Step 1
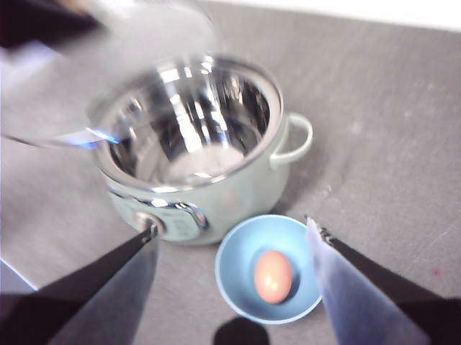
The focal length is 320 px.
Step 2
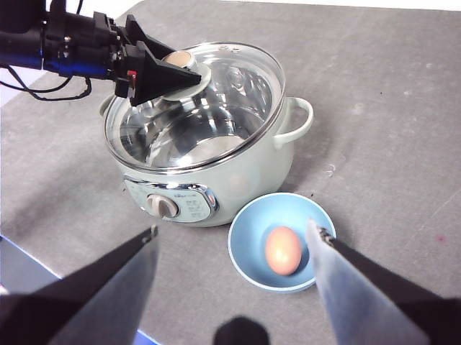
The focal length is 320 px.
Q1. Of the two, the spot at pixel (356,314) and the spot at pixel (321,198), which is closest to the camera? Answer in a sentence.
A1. I'd say the spot at pixel (356,314).

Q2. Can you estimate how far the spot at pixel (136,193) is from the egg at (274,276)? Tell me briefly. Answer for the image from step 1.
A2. ~17.1 centimetres

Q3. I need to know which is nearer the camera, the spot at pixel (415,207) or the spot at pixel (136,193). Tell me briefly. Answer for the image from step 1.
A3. The spot at pixel (136,193), I think.

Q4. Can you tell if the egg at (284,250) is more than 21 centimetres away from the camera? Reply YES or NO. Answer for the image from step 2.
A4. YES

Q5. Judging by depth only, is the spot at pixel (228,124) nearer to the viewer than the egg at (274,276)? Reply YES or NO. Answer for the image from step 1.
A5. NO

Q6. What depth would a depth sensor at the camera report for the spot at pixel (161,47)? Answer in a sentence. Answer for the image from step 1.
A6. It's about 76.8 centimetres away.

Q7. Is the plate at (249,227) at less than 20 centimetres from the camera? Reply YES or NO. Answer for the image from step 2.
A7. NO

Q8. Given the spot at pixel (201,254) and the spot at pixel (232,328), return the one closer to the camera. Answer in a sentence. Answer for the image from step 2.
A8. The nearer one is the spot at pixel (232,328).

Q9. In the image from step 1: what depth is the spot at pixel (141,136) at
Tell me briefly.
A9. Looks like 45.8 centimetres.

